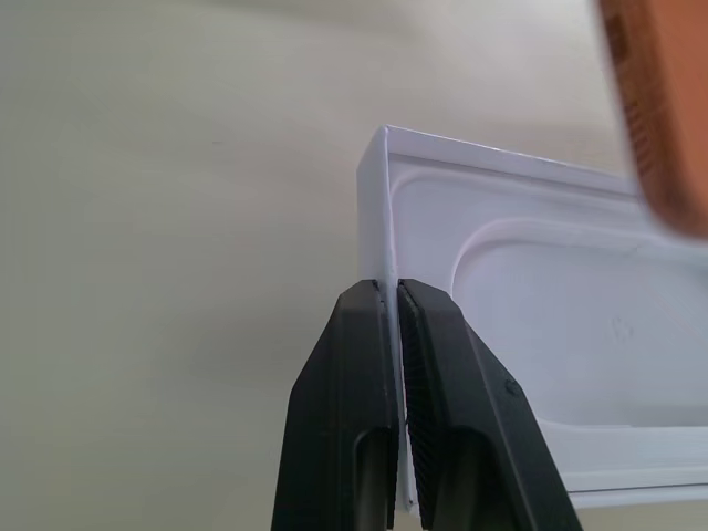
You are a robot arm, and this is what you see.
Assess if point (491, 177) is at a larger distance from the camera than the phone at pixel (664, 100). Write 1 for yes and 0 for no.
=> 1
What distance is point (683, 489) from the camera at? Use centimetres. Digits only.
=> 10.7
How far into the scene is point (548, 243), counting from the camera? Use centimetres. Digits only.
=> 13.0
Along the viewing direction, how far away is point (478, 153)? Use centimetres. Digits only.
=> 11.8
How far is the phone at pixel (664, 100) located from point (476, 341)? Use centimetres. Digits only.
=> 5.4
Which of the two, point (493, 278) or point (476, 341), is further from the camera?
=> point (493, 278)
